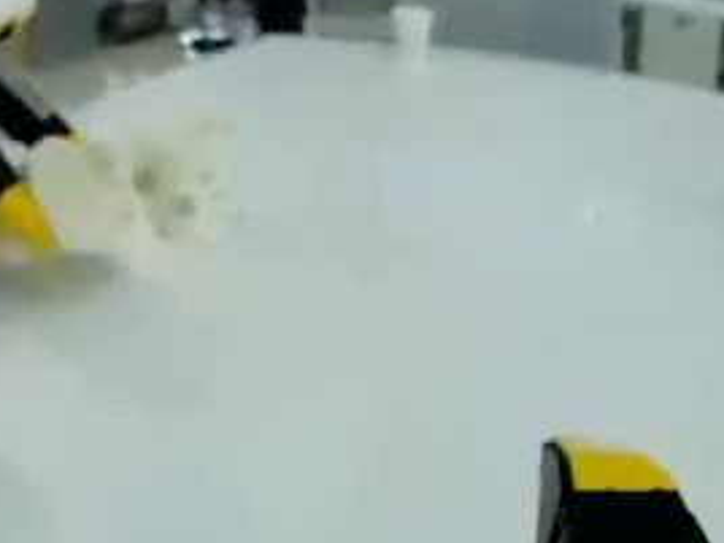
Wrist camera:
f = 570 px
Which one's nearer, pixel (312, 109) or pixel (22, 214)?
Answer:
Pretty sure it's pixel (22, 214).
Please compare pixel (222, 228) and pixel (63, 1) and say which is nearer to the camera.
Answer:
I'd say pixel (222, 228).
Estimate how far from the lens pixel (41, 382) is. [millimeters]
Answer:
I'd say 288 millimetres.
What is the distance between the camera and pixel (131, 39) (millimeters)?
Answer:
I'd say 5126 millimetres.
How far does the camera sit from pixel (376, 325) (millimeters)?
Answer:
Looks like 354 millimetres.
Roughly how far is pixel (312, 109) from pixel (22, 214) in the actual scene (millimeters)?
Answer:
My estimate is 482 millimetres.
